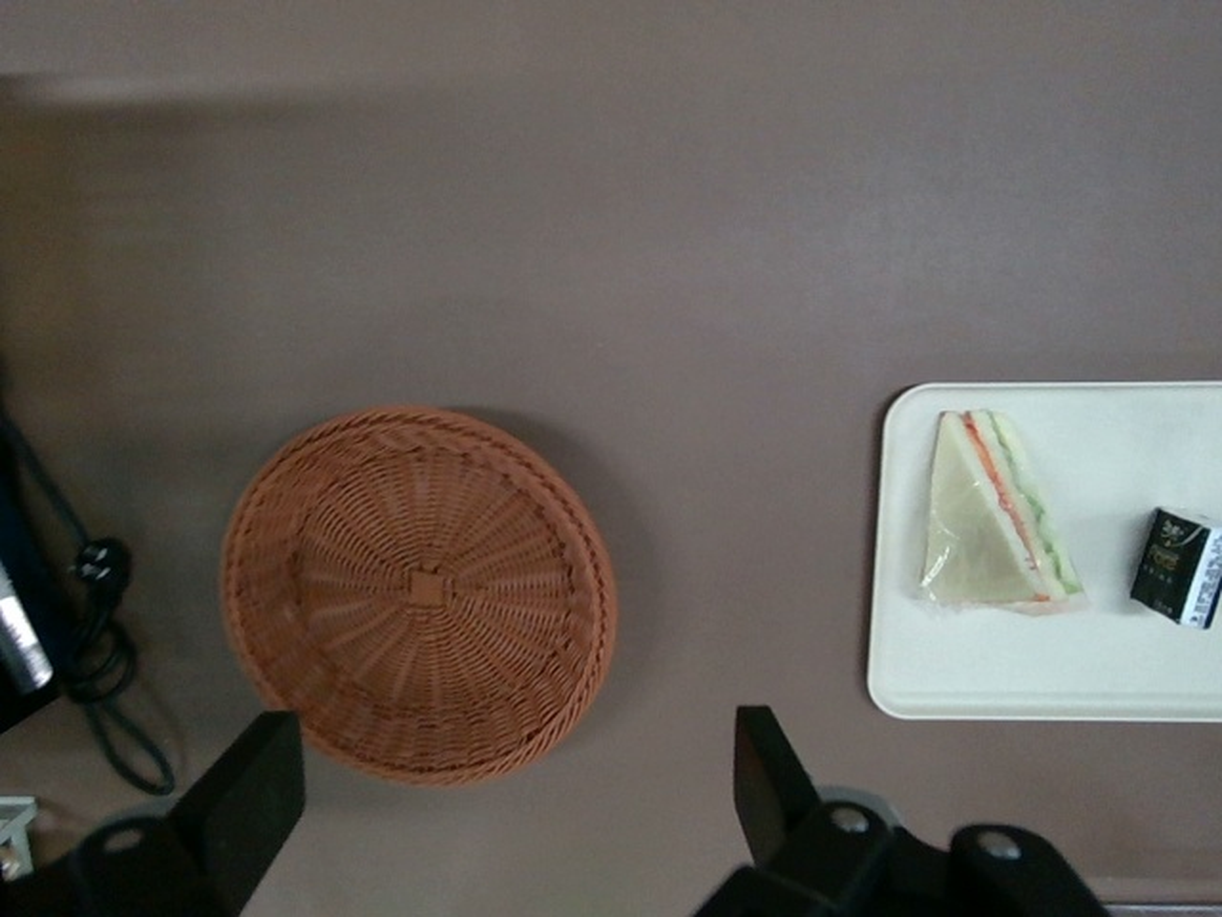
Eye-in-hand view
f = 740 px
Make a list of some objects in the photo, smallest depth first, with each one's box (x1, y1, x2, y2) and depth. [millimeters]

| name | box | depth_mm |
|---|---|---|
| small black box | [1130, 508, 1222, 629] | 513 |
| white tray | [867, 382, 1222, 722] | 540 |
| wrapped sandwich | [920, 411, 1083, 611] | 558 |
| brown wicker basket | [221, 407, 617, 785] | 582 |

